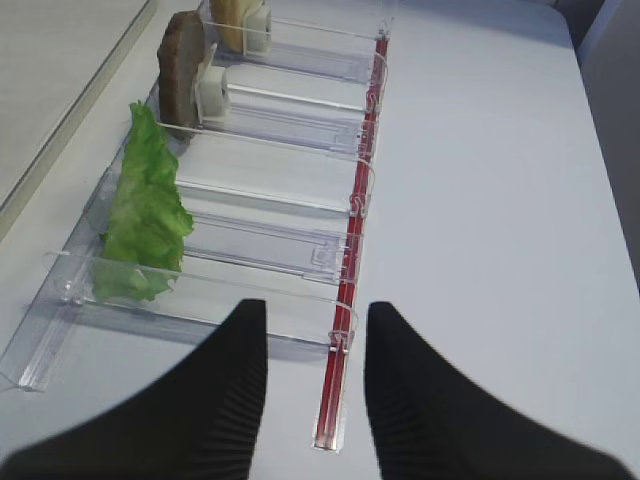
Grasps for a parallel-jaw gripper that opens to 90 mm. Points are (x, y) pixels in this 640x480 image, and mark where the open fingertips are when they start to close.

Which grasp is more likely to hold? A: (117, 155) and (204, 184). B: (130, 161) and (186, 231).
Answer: A

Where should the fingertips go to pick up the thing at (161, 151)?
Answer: [[100, 214], [209, 177]]

